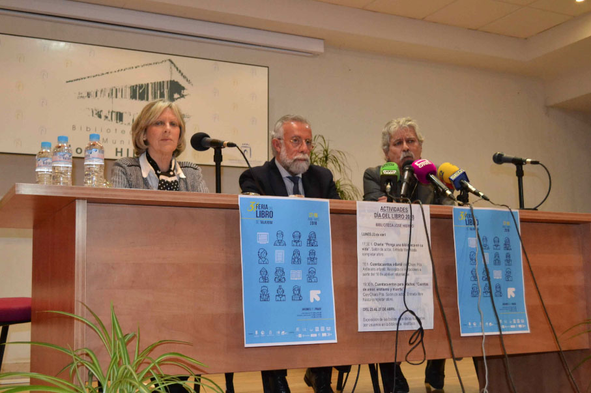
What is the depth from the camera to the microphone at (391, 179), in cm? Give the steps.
Opposite edges: (390, 161), (390, 201)
Physical span parallel to the image plane ~ 12.8 cm
Apparent span = 201 - 161 = 40 px
Focal length ~ 570 px
Distance = focal length * physical span / apparent span = 570 * 12.8 / 40 = 182.4 cm
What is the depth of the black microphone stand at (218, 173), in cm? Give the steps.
Opposite edges: (218, 147), (218, 193)
Physical span parallel to the image plane ~ 15.2 cm
Apparent span = 193 - 147 = 46 px
Distance = focal length * physical span / apparent span = 570 * 15.2 / 46 = 188.3 cm
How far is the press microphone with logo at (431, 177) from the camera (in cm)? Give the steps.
Opposite edges: (425, 158), (451, 199)
Physical span parallel to the image plane ~ 14.7 cm
Apparent span = sqrt((451 - 425)**2 + (199 - 158)**2) = 49 px
Distance = focal length * physical span / apparent span = 570 * 14.7 / 49 = 171.0 cm
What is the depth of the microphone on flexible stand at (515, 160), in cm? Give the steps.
Opposite edges: (492, 159), (539, 161)
Physical span parallel to the image plane ~ 16.5 cm
Apparent span = sqrt((539 - 492)**2 + (161 - 159)**2) = 47 px
Distance = focal length * physical span / apparent span = 570 * 16.5 / 47 = 200.1 cm
